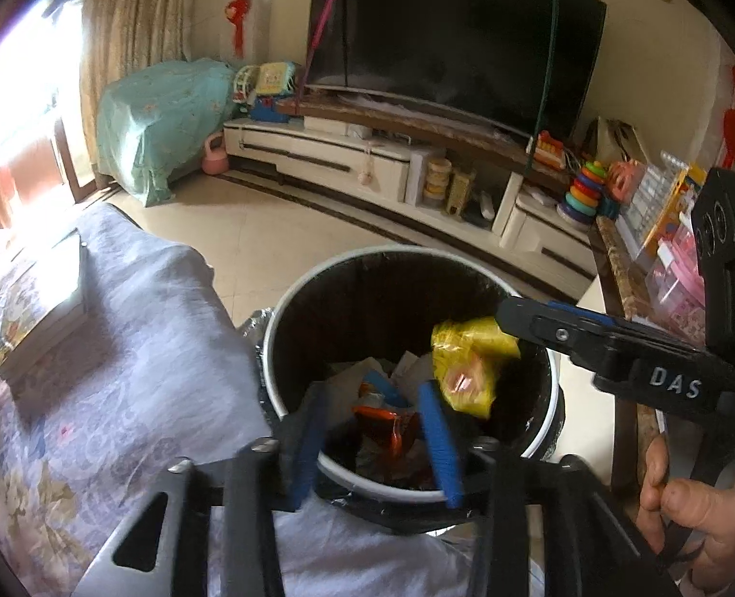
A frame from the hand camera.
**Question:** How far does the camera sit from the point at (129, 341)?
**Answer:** 18.1 cm.

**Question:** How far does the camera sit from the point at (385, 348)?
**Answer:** 28.9 cm.

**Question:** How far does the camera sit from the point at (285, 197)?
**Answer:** 125.8 cm.

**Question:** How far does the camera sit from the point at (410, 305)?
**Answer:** 27.3 cm.

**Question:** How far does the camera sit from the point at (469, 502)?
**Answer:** 6.1 cm.

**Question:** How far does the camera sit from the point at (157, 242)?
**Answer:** 27.0 cm.

